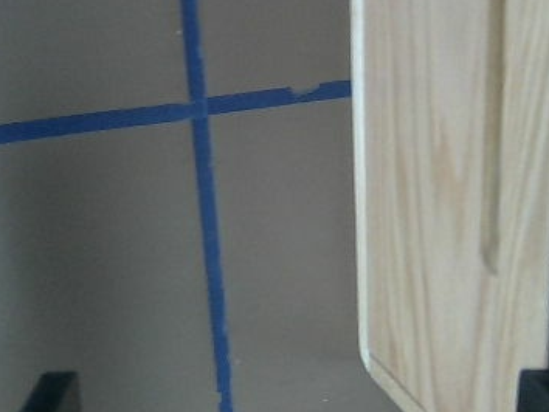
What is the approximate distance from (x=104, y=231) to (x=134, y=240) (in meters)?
0.016

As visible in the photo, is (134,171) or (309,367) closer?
(134,171)

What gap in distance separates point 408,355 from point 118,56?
0.200 m

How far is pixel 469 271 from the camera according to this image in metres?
0.294

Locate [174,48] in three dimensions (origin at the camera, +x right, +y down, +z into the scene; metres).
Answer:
(-0.048, -0.076, 0.350)

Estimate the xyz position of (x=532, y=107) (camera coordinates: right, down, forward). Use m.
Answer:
(0.086, -0.033, 0.246)

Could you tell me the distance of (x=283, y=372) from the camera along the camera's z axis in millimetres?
402

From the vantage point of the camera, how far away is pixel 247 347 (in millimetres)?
394

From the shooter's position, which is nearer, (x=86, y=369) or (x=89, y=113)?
(x=89, y=113)

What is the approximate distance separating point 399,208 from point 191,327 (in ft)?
0.416

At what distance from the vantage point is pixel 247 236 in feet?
1.246

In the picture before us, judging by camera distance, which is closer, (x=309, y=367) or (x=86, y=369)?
(x=86, y=369)

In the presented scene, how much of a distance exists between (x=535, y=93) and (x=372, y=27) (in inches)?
4.89

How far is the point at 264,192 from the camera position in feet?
1.237

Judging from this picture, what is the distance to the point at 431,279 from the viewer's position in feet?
1.057

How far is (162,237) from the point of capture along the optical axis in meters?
0.368

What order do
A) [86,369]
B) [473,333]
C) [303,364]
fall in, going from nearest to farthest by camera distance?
[473,333]
[86,369]
[303,364]

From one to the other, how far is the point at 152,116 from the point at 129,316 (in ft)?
0.342

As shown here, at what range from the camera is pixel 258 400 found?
0.402 metres

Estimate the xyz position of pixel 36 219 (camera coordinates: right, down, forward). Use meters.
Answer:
(-0.116, 0.006, 0.351)

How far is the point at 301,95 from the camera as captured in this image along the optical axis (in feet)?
1.215

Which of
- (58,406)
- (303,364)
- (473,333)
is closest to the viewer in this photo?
(58,406)

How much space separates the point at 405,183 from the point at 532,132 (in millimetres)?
94
